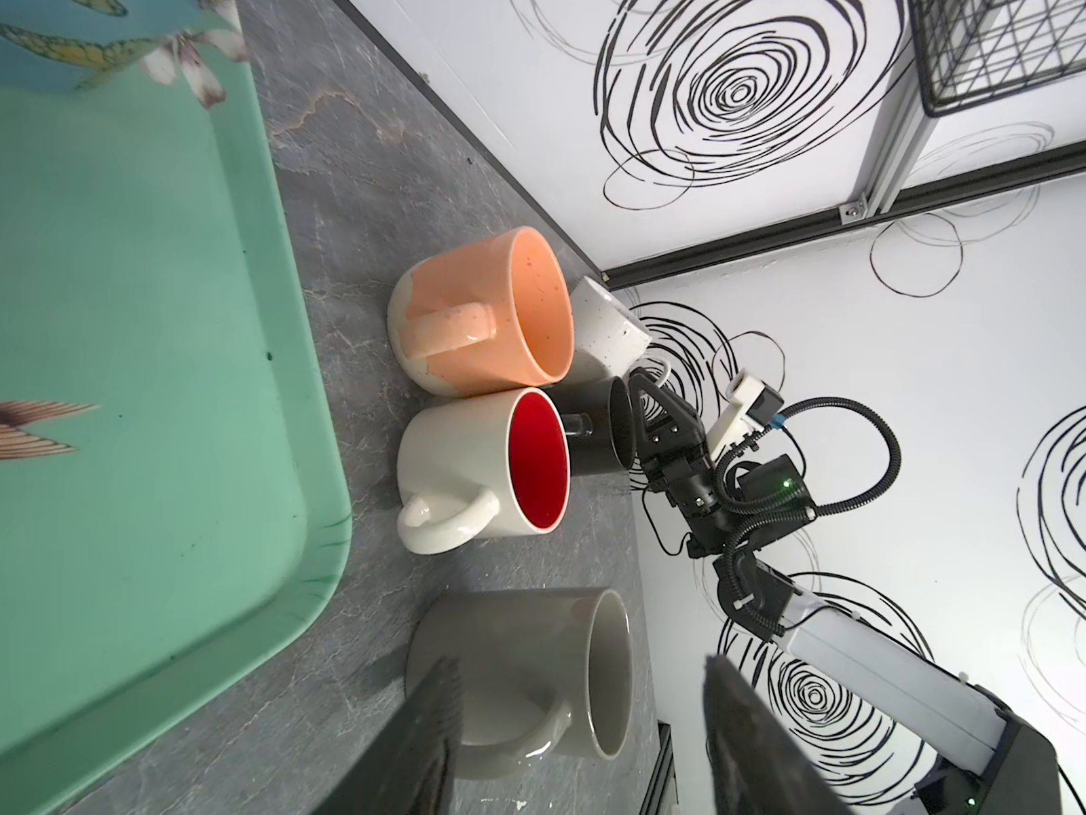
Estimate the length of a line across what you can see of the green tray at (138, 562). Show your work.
Actual size ≈ 22.1 cm
Edges: (144, 76), (144, 744)
Apparent size = 744 − 76 = 668 px
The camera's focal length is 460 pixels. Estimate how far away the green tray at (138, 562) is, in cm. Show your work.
Depth = focal length × actual size / apparent size = 460 × 22.1 / 668 = 15.2 cm
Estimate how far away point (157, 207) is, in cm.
17.4
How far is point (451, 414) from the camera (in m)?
0.269
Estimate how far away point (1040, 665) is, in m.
0.604
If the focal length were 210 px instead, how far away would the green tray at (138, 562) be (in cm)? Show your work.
Depth = focal length × actual size / apparent size = 210 × 22.1 / 668 = 6.9 cm
